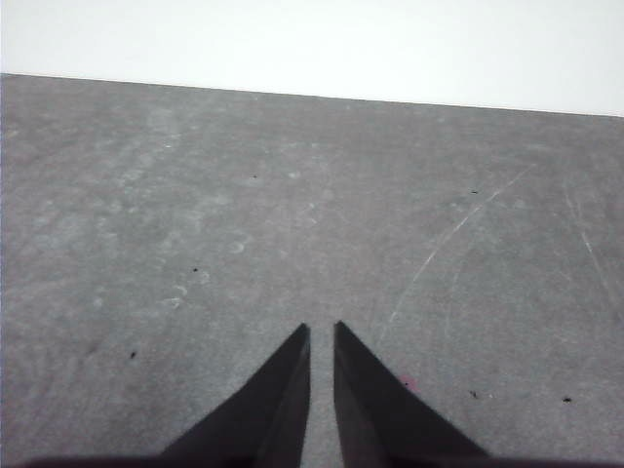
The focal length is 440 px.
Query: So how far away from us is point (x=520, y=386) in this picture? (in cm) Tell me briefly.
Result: The depth is 25.7 cm.
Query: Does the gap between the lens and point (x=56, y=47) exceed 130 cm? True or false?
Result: false
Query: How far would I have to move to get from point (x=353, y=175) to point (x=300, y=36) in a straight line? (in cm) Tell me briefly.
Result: Just about 27.5 cm.
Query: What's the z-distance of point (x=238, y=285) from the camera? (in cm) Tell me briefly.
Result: Estimated at 31.7 cm.
